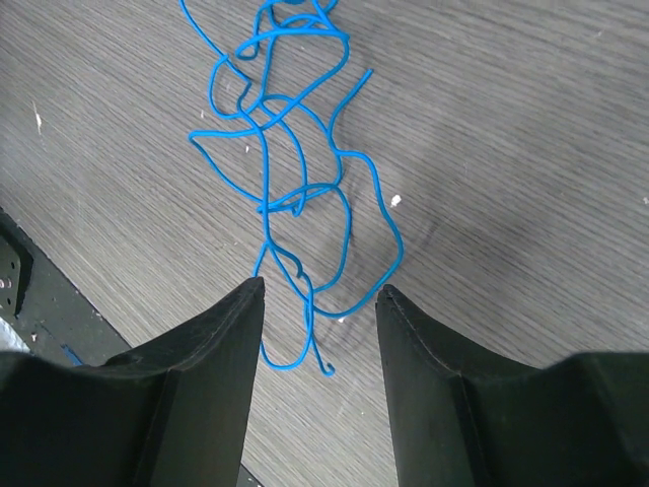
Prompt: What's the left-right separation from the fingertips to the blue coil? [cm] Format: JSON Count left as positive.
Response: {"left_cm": 0.8}

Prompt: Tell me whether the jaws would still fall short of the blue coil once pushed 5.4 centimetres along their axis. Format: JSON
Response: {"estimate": true}

